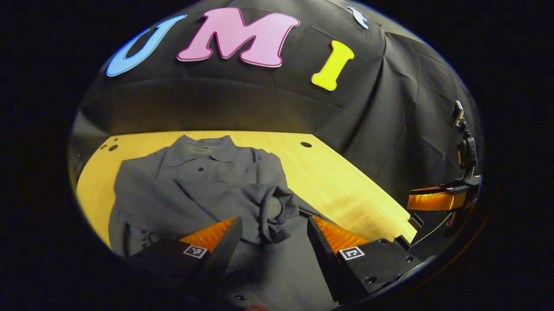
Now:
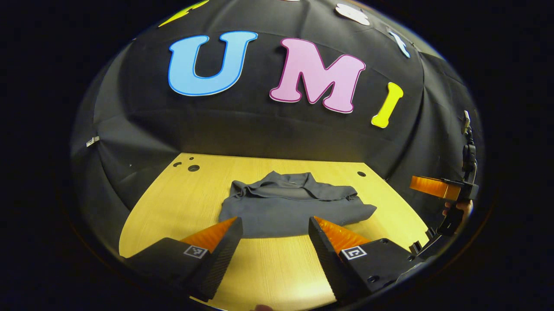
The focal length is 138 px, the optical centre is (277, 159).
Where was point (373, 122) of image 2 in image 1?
[314, 80]
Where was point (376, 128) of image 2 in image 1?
[320, 90]
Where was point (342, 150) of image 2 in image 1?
[276, 116]
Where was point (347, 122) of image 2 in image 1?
[277, 79]
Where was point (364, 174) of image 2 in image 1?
[310, 145]
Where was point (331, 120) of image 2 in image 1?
[255, 77]
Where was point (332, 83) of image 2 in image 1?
[252, 37]
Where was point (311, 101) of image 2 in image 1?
[225, 55]
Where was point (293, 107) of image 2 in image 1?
[204, 65]
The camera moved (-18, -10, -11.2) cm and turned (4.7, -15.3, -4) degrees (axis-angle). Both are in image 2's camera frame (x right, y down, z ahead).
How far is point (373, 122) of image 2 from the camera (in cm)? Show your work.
Match in image 1: (314, 80)
Lens distortion: too large to triangulate
Depth ≈ 54.4 cm
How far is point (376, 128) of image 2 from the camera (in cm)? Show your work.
Match in image 1: (320, 90)
Lens distortion: too large to triangulate
Depth ≈ 57.4 cm
